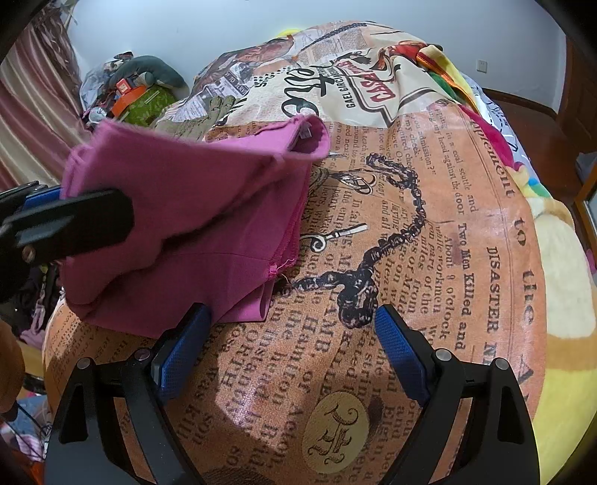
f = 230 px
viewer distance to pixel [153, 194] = 2.5 inches
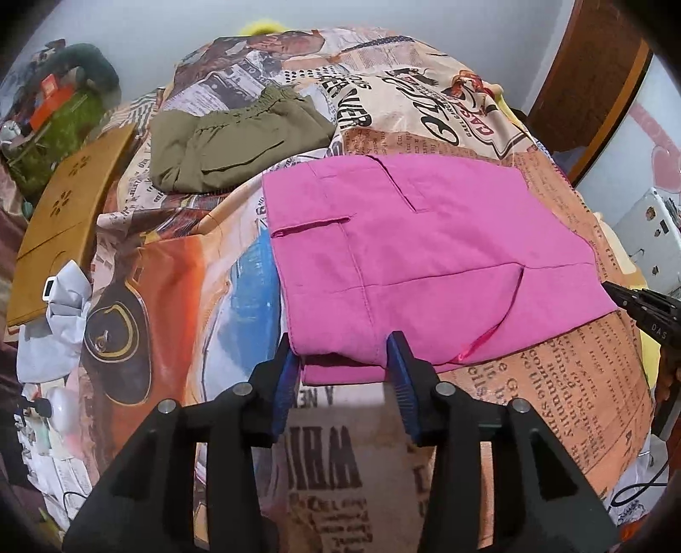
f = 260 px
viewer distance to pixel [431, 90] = 14.8 inches
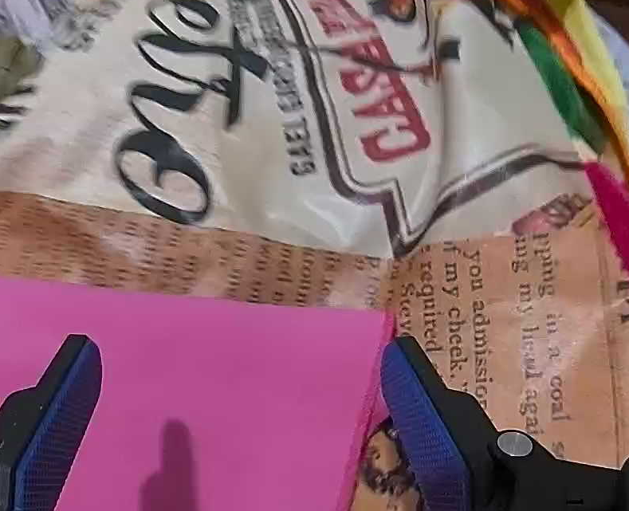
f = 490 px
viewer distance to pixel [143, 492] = 5.7 inches
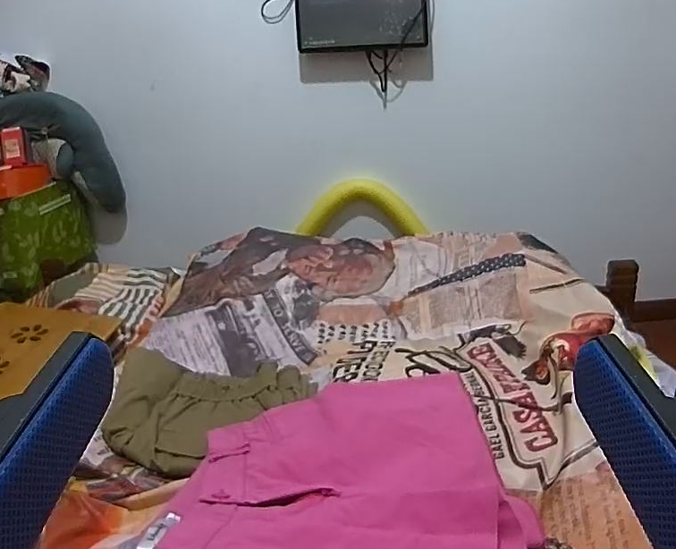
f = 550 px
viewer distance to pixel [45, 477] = 3.4 inches
